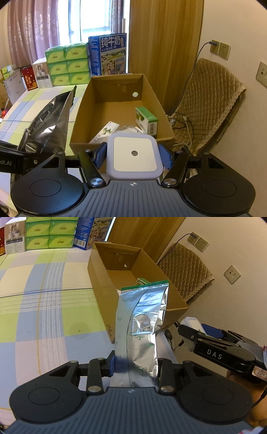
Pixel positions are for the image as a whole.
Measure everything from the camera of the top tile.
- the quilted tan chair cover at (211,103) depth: 0.59 metres
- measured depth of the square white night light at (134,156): 0.12 metres
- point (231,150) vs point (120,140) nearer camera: Point (120,140)
